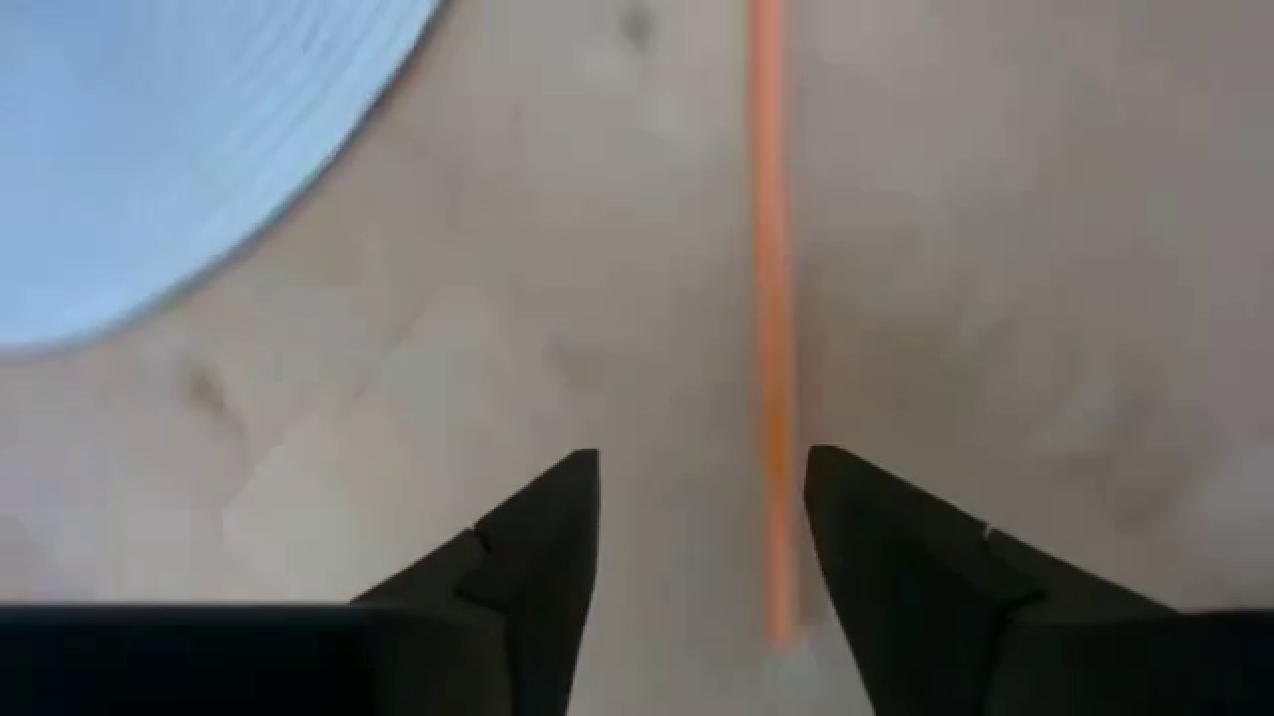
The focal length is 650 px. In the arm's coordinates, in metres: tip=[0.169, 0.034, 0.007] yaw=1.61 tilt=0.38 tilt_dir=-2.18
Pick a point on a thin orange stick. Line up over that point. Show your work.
Thin orange stick: pixel (769, 299)
Spot straight below the gripper: (721, 445)
Gap right in the picture ≈ 0.008 m
Gap up in the picture ≈ 0.028 m
Picture right, in the arm's axes = (cos(yaw), sin(yaw)) = (cos(1.61), sin(1.61)) = (-0.039, 0.999)
Picture up, in the arm's axes = (-sin(yaw), cos(yaw)) = (-0.999, -0.039)
Move = gap right · picture right + gap up · picture up = 0.008 · (-0.039, 0.999) + 0.028 · (-0.999, -0.039) = (-0.028, 0.007) m
New position = tip + move = (0.169, 0.034) + (-0.028, 0.007) = (0.141, 0.041) m
Length of the move = √((-0.028)² + 0.007²) = 0.029 m
Lined up to begin with (within 0.02 m)? 0.029 ≥ 0.02, so no
